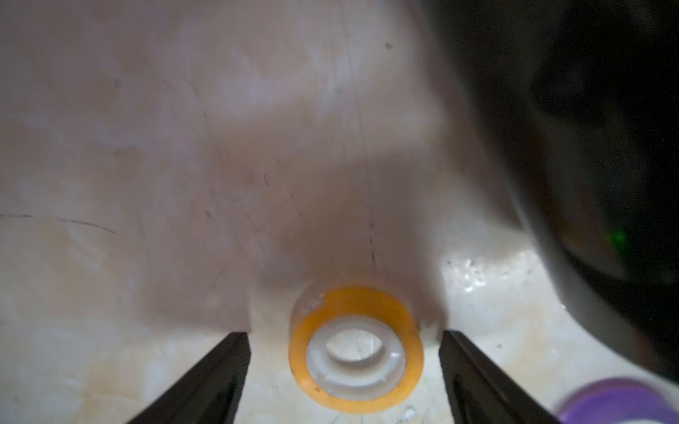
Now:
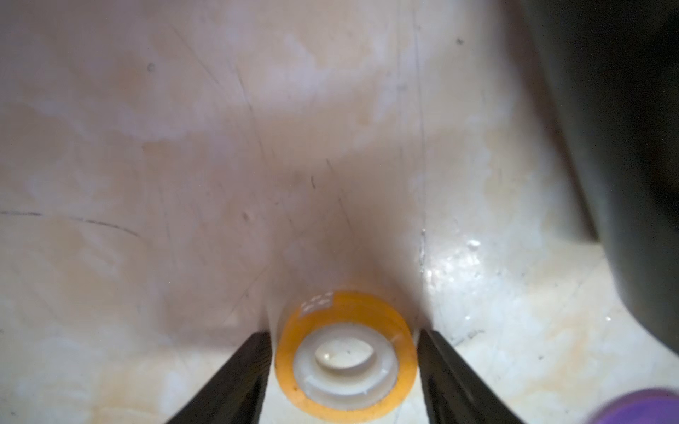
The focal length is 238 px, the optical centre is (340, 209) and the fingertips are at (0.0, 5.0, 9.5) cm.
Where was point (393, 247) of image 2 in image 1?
[346, 240]
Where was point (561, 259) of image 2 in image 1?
[507, 247]
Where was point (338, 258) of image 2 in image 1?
[295, 251]
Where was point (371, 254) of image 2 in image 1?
[326, 246]
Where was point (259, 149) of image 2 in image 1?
[216, 152]
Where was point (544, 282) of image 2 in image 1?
[494, 270]
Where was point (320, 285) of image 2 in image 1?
[280, 276]
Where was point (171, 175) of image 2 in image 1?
[140, 178]
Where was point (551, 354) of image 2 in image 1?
[509, 342]
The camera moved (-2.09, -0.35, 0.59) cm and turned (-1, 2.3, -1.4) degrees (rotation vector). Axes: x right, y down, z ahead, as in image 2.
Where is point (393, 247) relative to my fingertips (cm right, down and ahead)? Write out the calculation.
Same point in image 1: (346, 240)
Lens distortion: small
With the camera's turn undone = (346, 240) rotated by (1, -2.3, 1.4) degrees = (336, 236)
Parallax in x = 336 - 393 = -57 px
Pixels from centre = 336 - 340 = -4 px
Depth = (focal length · move right - pixels from centre · move ahead) / parallax = (238 · (-2.09) - (-4) · 0.59) / (-57) = (-497.42 - (-2.36)) / (-57) = -495.06 / (-57) = 8.7 cm
Right of the camera = (x - centre x) · depth / focal length = (393 - 340) · 8.7 / 238 = 1.9 cm
Down from the camera = (y - centre y) · depth / focal length = (247 - 209) · 8.7 / 238 = 1.4 cm
Offset = (right, down, depth) - fingertips = (1.9, 1.4, 8.7) - (0.0, 5.0, 9.5) = (1.9, -3.6, -0.8) cm
If I closed now, would that point be between the fingertips? no
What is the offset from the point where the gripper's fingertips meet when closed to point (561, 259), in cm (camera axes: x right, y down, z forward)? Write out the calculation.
Same point in image 1: (507, 247)
Lens distortion: small
With the camera's turn undone = (507, 247) rotated by (1, -2.3, 1.4) degrees = (492, 246)
Parallax in x = 492 - 561 = -69 px
Pixels from centre = 492 - 340 = 152 px
Depth = (focal length · move right - pixels from centre · move ahead) / parallax = (238 · (-2.09) - 152 · 0.59) / (-69) = (-497.42 - 89.68) / (-69) = -587.1 / (-69) = 8.5 cm
Right of the camera = (x - centre x) · depth / focal length = (561 - 340) · 8.5 / 238 = 7.9 cm
Down from the camera = (y - centre y) · depth / focal length = (259 - 209) · 8.5 / 238 = 1.8 cm
Offset = (right, down, depth) - fingertips = (7.9, 1.8, 8.5) - (0.0, 5.0, 9.5) = (7.9, -3.2, -1.0) cm
If I closed now, would that point be between the fingertips? no
